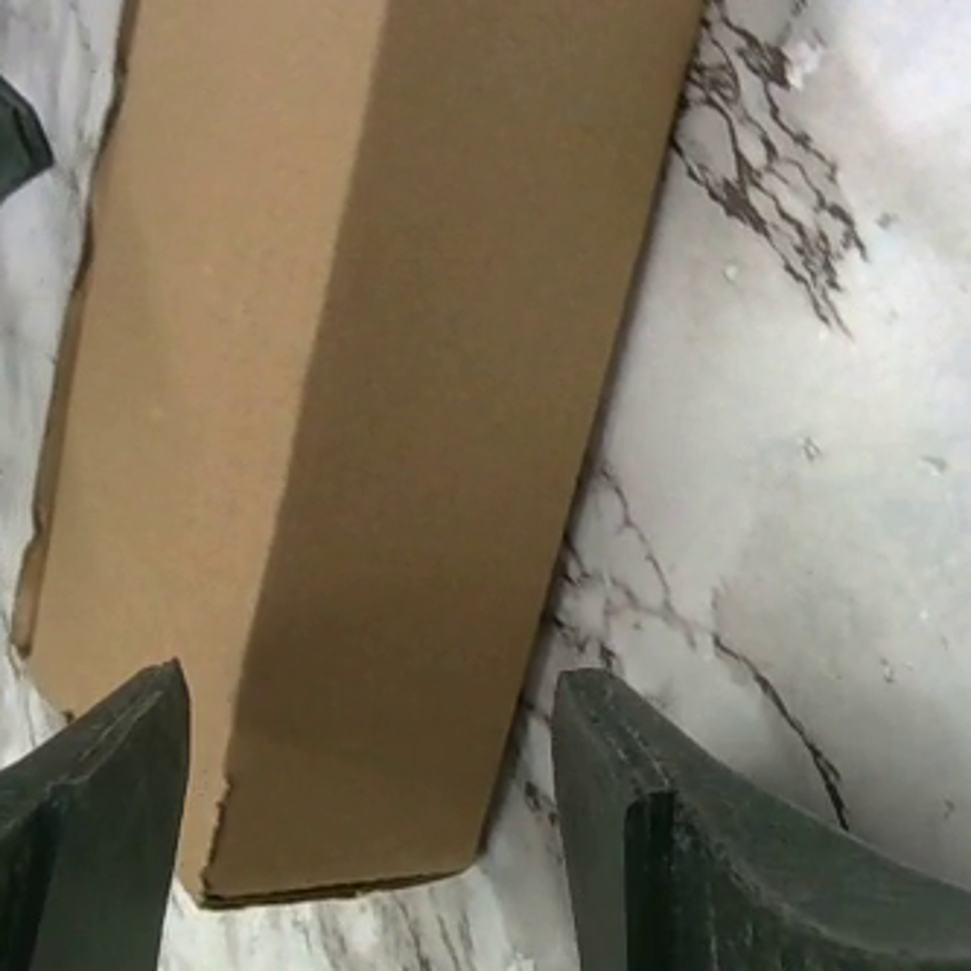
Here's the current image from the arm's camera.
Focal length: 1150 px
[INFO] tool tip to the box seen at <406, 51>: 8 cm
